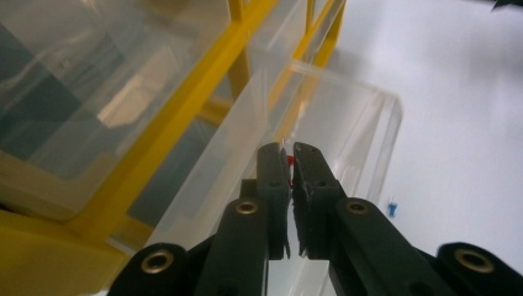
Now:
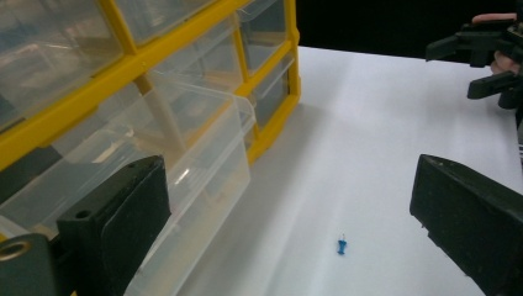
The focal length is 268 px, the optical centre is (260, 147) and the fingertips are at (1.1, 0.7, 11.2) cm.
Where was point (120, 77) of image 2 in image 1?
[228, 58]
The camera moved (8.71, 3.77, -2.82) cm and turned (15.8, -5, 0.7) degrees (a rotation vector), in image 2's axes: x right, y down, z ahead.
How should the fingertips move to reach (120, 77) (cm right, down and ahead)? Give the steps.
Same point in image 1: (228, 58)
Lens distortion: small
With the camera's turn undone = (228, 58) rotated by (-15.8, 5, -0.7) degrees = (252, 136)
Disparity in x = 252 − 120 = 132 px
Pixels from centre = 252 − 260 = -8 px
Depth = (focal length × move right − pixels from centre × move ahead) ÷ disparity = (268 × 8.71 − (-8) × (-2.82)) ÷ 132 = (2334.28 − 22.56) ÷ 132 = 2311.72 ÷ 132 = 17.5 cm
Right of the camera = (x − centre x) × depth ÷ focal length = (120 − 260) × 17.5 ÷ 268 = -9.1 cm
Down from the camera = (y − centre y) × depth ÷ focal length = (77 − 147) × 17.5 ÷ 268 = -4.6 cm
Offset = (right, down, depth) − fingertips = (-9.1, -4.6, 17.5) − (1.1, 0.7, 11.2) = (-10.2, -5.3, 6.3) cm
Would the fingertips close on that exact spot? no
